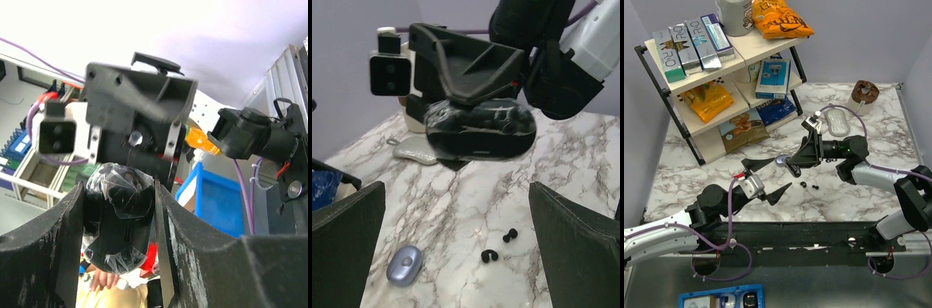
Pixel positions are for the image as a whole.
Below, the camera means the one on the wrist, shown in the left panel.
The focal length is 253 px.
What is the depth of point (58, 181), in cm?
238.0
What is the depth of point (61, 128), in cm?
26.7
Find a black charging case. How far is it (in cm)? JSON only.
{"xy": [117, 218], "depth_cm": 13.0}
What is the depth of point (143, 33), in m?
0.65
